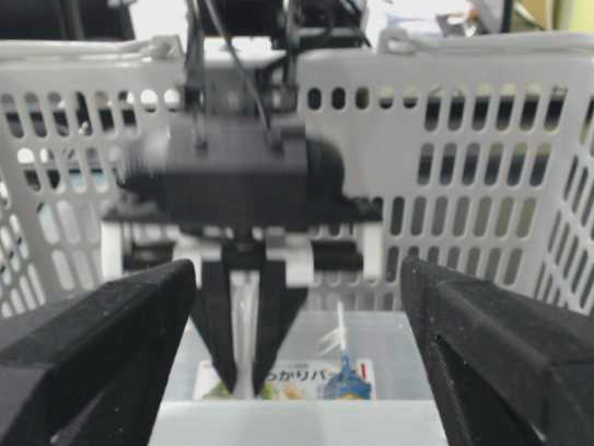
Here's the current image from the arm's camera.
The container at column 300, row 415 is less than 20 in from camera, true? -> Yes
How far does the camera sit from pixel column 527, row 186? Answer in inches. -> 17.8
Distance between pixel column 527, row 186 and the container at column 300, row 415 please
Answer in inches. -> 11.3
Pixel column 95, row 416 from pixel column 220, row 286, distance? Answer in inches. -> 7.8
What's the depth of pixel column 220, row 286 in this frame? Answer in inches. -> 12.6
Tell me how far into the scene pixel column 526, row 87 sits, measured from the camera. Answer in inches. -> 16.4
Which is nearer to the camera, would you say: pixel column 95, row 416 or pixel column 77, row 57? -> pixel column 95, row 416
